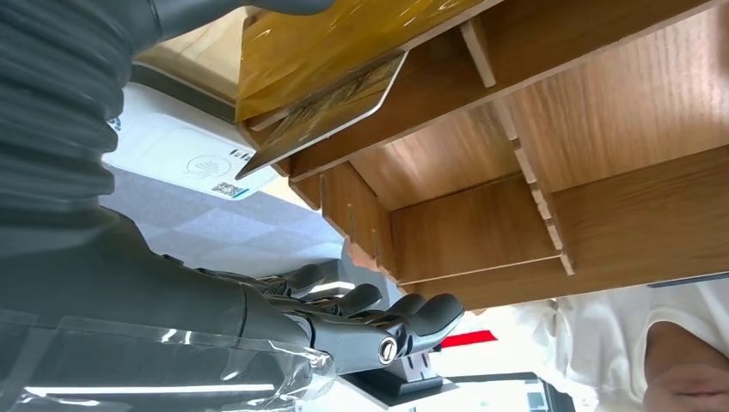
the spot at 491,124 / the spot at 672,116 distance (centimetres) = 8.7
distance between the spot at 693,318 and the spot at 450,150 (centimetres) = 62.4
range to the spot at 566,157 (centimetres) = 20.7
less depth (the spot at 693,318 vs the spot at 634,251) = spot at 634,251
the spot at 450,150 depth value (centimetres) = 21.5
